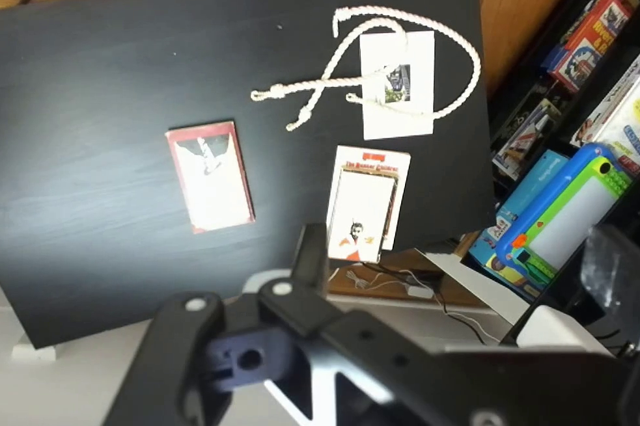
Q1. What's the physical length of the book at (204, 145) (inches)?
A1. roughly 7.3 inches

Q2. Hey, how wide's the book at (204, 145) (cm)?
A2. roughly 11.0 centimetres

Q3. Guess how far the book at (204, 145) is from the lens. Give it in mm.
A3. roughly 802 millimetres

